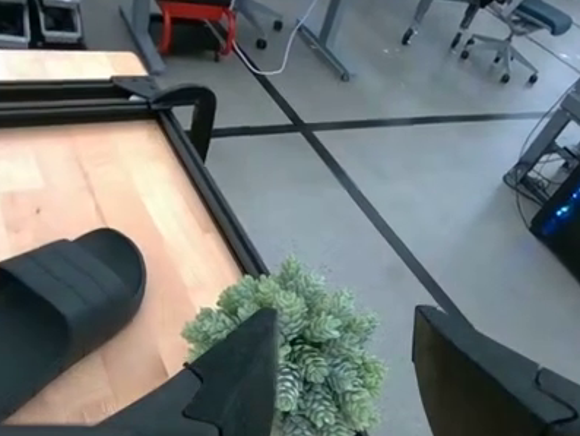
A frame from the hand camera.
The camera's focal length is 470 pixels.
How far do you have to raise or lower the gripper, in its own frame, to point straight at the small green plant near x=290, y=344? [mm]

down 120

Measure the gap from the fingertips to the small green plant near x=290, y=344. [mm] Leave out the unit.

219

